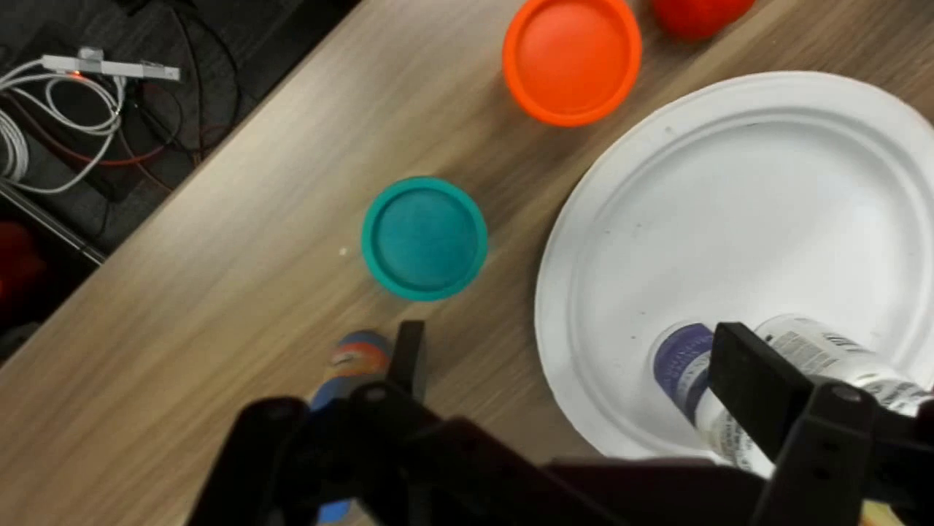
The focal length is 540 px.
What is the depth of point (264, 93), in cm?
126.3
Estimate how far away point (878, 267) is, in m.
0.283
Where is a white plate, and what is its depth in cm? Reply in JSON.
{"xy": [747, 214], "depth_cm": 27.3}
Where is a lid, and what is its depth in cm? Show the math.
Pixel: (572, 48)
Edge pixels: (503, 63), (639, 63)
Span in the image = 639 − 503 = 136 px
Actual span ≈ 5.0 cm
Depth = focal length × actual span ÷ span in the image = 540 × 5.0 ÷ 136 = 19.9 cm
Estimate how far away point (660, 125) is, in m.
0.240
